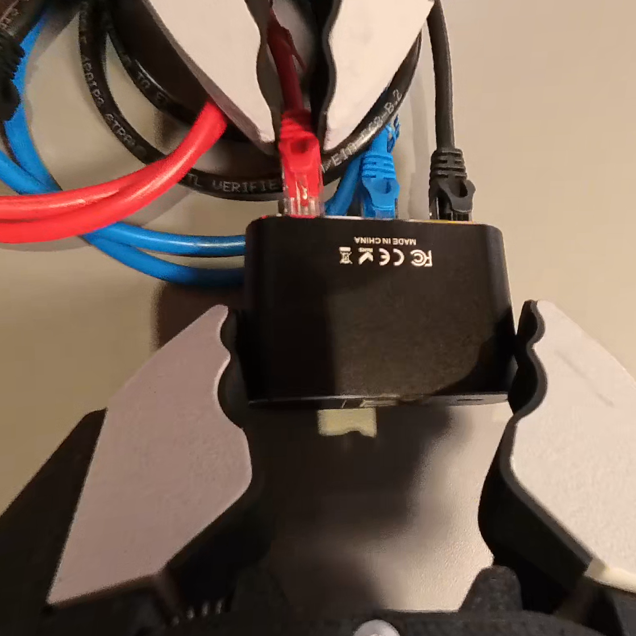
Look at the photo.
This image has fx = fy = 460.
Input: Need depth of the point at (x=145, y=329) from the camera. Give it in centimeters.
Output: Approximately 15.3 centimeters
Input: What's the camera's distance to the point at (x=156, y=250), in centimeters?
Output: Approximately 15.0 centimeters
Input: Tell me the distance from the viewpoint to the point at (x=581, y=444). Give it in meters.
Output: Approximately 0.073 meters
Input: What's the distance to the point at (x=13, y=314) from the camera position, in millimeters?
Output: Approximately 153 millimeters
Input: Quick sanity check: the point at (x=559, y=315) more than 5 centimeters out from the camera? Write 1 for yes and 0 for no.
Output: 1
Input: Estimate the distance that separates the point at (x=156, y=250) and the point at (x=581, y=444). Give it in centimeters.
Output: Approximately 12.9 centimeters
